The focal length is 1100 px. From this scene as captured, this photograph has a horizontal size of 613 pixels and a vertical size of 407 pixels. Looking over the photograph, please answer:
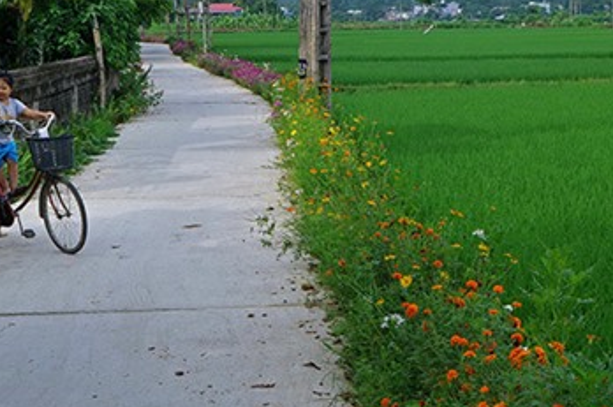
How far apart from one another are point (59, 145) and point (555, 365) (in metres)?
5.07

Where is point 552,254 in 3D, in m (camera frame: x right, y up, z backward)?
(0.88, -0.18, -3.88)

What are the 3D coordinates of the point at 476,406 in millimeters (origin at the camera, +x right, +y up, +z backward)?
(533, -636, -3408)

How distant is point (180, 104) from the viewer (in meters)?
21.8

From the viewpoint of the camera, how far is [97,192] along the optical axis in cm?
1074

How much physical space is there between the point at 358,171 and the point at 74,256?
84.3 inches

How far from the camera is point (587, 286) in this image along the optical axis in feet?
17.8

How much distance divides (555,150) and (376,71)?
20.7 metres

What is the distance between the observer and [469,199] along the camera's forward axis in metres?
8.19

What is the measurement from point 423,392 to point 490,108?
48.4 feet

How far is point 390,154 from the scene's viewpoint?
11686 millimetres

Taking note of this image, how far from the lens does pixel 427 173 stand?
979 centimetres

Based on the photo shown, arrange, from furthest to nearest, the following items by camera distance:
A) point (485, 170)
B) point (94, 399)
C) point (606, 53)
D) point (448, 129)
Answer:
point (606, 53), point (448, 129), point (485, 170), point (94, 399)

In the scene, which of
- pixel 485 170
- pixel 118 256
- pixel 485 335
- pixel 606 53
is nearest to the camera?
pixel 485 335

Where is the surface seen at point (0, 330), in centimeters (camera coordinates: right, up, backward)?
(-161, -67, -596)

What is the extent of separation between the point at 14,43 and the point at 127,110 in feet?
8.82

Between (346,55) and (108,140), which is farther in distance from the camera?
(346,55)

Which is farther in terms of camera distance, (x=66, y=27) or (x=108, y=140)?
(x=66, y=27)

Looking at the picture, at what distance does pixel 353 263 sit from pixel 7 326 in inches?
74.3

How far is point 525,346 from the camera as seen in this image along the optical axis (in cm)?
391

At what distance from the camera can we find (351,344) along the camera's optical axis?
5011 mm

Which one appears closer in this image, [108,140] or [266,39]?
[108,140]

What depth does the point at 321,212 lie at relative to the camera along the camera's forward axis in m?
7.17
